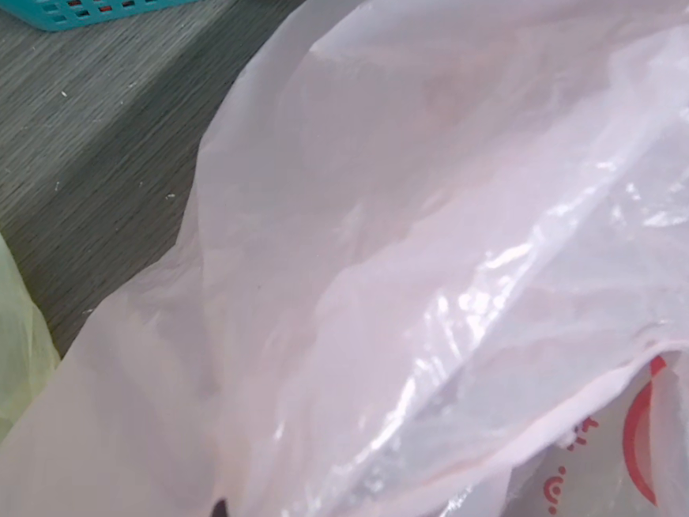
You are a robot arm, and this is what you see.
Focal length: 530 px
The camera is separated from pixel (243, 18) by two hundred forty-nine millimetres.
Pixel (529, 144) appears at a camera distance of eighty-six millimetres.
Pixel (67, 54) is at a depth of two hundred twenty-eight millimetres.
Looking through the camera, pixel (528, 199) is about eighty-four millimetres away.
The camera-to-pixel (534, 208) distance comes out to eighty-four millimetres.
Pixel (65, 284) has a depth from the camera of two hundred eighteen millimetres.
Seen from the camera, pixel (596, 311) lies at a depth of ninety-five millimetres.
